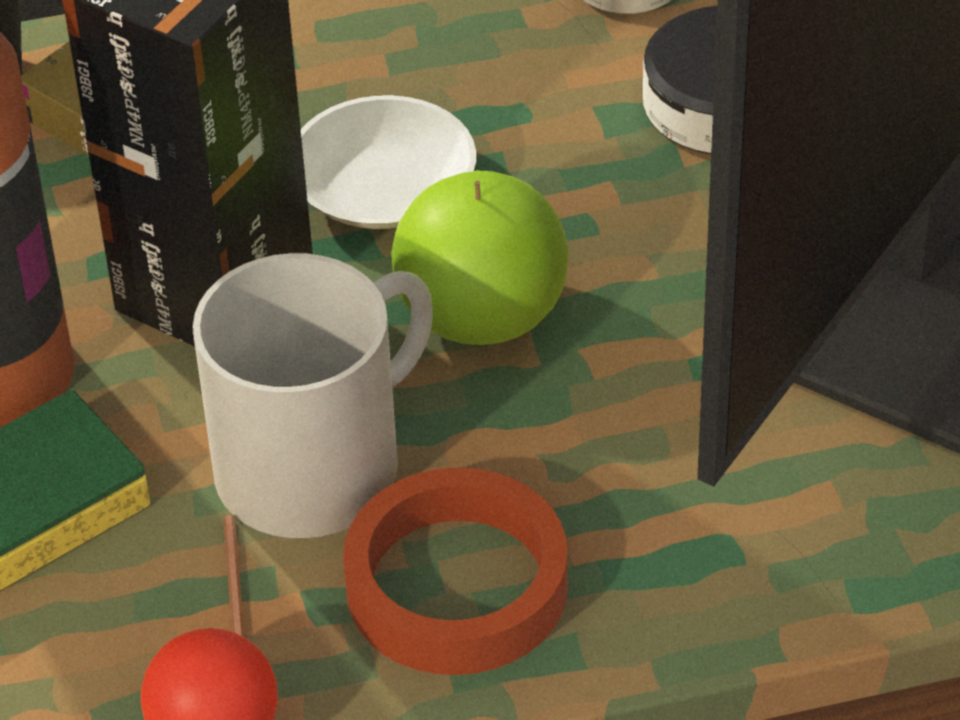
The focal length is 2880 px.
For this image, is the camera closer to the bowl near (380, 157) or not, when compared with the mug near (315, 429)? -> no
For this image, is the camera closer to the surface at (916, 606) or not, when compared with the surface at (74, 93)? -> yes
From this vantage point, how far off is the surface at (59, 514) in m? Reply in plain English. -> In camera coordinates, the surface at (59, 514) has a depth of 1.27m.
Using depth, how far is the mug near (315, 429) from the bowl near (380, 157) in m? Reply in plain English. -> The estimated distance from the bowl near (380, 157) to the mug near (315, 429) is 0.26m.
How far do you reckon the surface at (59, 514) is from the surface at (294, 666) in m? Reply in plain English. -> The segment joining the surface at (59, 514) and the surface at (294, 666) has a length of 0.13m.
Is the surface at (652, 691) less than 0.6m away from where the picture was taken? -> no
